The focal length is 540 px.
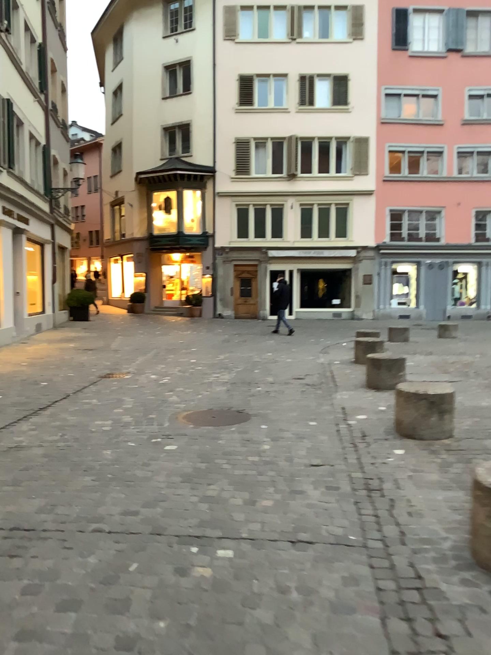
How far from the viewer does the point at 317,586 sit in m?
2.36

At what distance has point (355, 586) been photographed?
2363mm

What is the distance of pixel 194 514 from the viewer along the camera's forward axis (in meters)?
3.06

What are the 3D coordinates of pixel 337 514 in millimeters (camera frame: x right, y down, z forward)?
(534, 1111, 3094)

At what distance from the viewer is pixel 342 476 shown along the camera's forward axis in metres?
3.71

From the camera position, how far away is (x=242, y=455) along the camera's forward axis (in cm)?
415

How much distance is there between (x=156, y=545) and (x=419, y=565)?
1.27m

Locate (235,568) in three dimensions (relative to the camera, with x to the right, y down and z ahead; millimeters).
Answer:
(-42, 1140, 2486)

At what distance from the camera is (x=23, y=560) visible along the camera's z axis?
2.53m

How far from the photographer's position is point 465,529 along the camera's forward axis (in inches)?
112

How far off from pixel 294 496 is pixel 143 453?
1.37 meters

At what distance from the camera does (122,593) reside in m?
2.26

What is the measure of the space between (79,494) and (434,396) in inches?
120

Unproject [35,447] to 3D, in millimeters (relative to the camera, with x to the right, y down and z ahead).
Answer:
(-1668, 1018, 4316)

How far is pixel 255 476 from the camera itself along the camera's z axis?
3.70 meters
